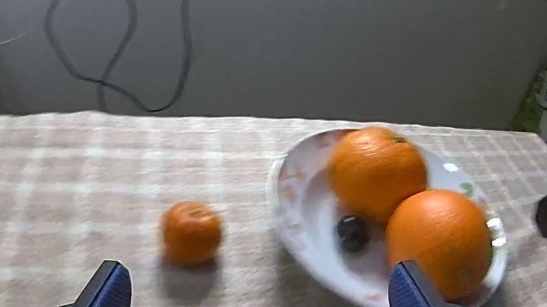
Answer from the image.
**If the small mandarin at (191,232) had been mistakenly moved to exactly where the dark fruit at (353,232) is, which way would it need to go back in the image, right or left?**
left

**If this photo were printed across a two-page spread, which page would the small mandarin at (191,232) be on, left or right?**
left

